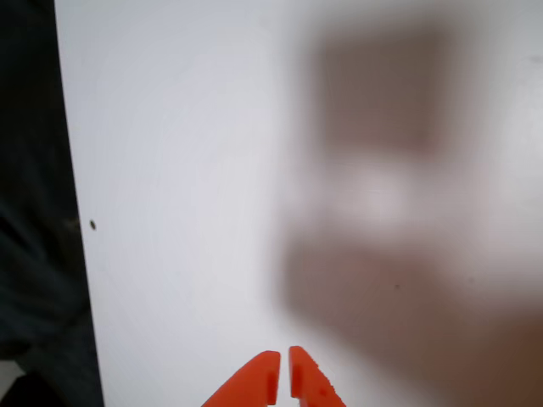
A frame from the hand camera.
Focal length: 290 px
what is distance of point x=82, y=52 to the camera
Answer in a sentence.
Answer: Point x=82, y=52 lies at roughly 0.195 meters from the camera.
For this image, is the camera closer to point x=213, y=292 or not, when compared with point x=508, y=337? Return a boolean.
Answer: False
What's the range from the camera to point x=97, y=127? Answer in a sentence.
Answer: Point x=97, y=127 has a depth from the camera of 0.211 meters.
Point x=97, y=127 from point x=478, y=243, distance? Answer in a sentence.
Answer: Point x=97, y=127 and point x=478, y=243 are 0.233 meters apart.
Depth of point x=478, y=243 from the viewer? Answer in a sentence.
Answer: From the look of it, point x=478, y=243 is 0.100 meters from the camera.
